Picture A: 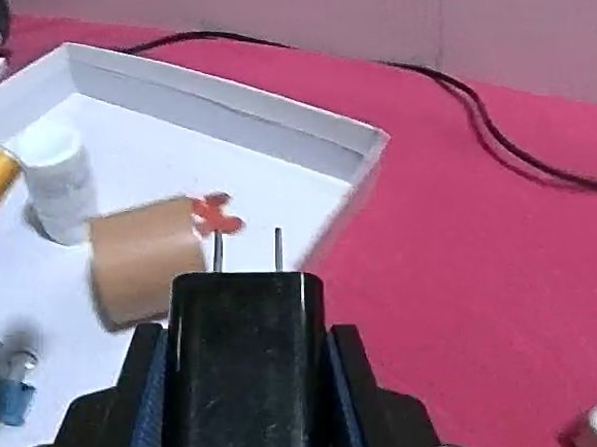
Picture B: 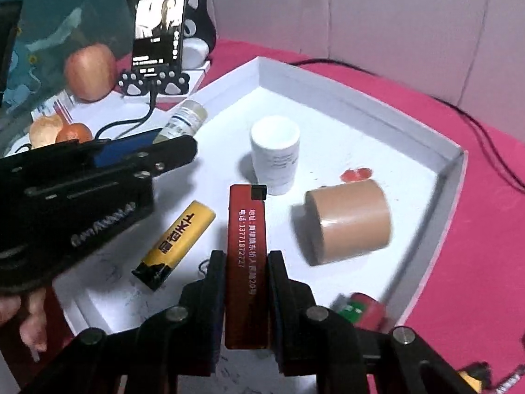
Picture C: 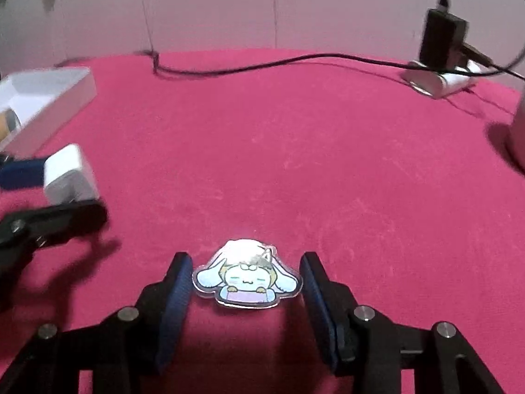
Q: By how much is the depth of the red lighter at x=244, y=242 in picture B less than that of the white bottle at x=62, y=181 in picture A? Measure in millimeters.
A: 183 millimeters.
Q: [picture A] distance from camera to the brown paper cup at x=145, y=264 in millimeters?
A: 266 millimeters.
